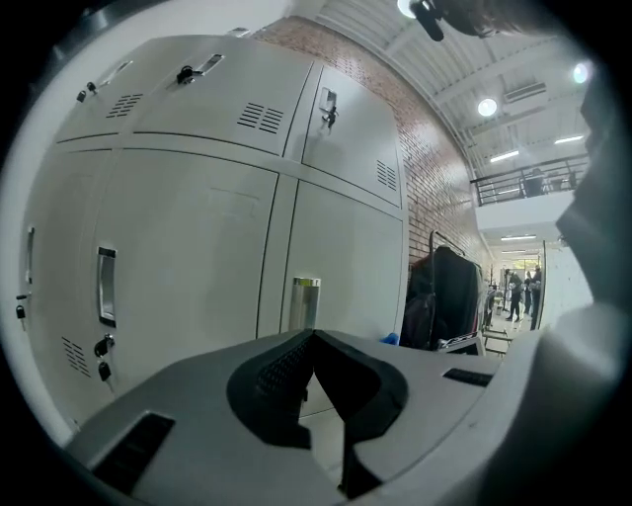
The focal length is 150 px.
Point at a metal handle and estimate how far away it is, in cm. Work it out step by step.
Pixel: (303, 300)
Edge pixels: (290, 303), (317, 305)
Apparent size = sqrt((317 - 290)^2 + (305 - 303)^2) = 27 px
Physical size ≈ 4.0 cm
Depth = focal length * physical size / apparent size = 150 * 4.0 / 27 = 22.2 cm
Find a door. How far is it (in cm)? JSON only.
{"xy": [188, 256], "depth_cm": 14.6}
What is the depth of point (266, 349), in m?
0.07
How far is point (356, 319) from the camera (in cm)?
25.0
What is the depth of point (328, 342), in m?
0.09
